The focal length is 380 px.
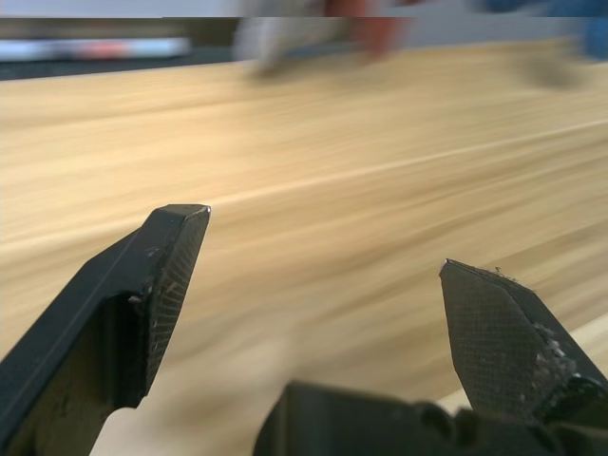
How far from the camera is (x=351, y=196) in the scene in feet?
0.747

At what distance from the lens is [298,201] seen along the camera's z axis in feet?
0.728

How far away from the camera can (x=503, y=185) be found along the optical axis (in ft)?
0.796

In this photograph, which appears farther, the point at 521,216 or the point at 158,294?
the point at 521,216

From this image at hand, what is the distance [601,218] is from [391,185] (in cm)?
13.9

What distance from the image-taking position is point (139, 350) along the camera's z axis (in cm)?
6.6

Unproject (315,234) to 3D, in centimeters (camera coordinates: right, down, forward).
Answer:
(0.7, 0.4, 21.2)

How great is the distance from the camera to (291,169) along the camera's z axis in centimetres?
23.3

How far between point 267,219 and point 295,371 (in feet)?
0.276

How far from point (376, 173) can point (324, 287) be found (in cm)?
8.5

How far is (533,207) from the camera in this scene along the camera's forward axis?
237mm

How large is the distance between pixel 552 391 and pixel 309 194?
173 millimetres

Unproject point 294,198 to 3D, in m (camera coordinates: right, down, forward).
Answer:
(-0.006, -0.017, 0.223)

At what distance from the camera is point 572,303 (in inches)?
8.26

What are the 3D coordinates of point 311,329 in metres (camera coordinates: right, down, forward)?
(0.003, 0.050, 0.183)

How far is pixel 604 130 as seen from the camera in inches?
10.84

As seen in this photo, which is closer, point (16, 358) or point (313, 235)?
point (16, 358)

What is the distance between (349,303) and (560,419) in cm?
13.1

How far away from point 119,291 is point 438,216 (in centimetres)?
20.0

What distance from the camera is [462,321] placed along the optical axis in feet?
0.314
